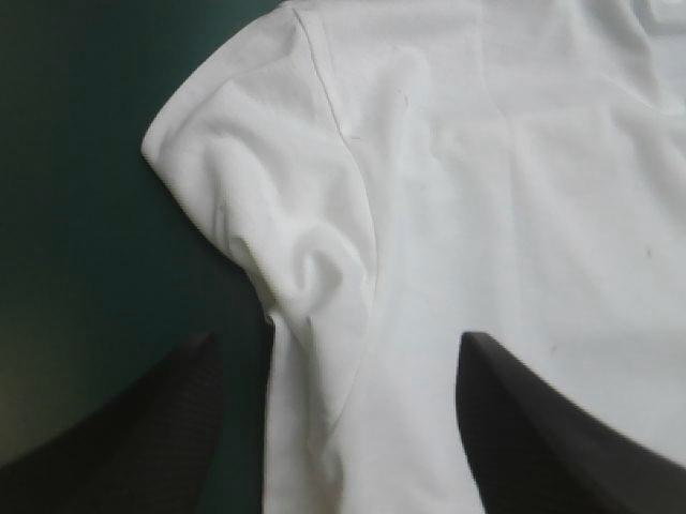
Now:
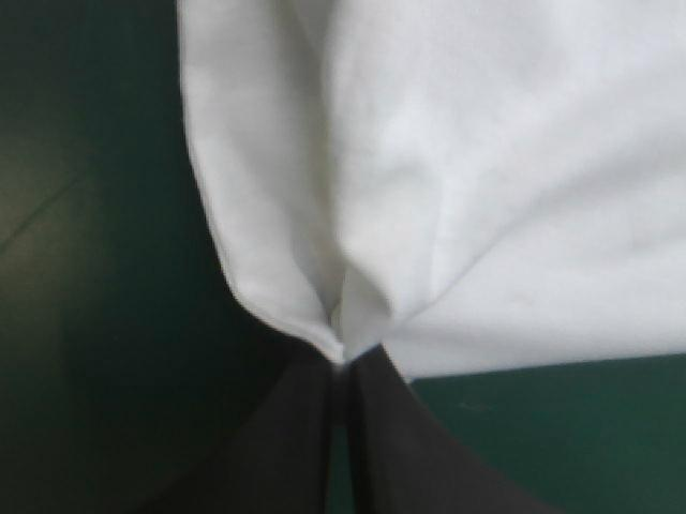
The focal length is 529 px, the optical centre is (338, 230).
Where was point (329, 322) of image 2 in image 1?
out of view
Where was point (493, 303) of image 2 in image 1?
out of view
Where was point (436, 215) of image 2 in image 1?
out of view
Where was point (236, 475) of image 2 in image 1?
on the gripper
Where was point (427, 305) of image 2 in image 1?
out of view
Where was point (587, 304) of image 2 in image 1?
out of view
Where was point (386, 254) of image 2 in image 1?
out of view
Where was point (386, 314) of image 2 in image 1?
out of view
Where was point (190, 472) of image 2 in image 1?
on the gripper
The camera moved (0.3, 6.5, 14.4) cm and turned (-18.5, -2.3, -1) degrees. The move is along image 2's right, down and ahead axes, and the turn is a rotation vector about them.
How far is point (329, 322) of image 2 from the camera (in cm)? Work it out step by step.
Match in image 1: out of view, so can't triangulate
Depth ≈ 11.3 cm
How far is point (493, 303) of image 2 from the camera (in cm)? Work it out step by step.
Match in image 1: out of view, so can't triangulate
Depth ≈ 12.2 cm
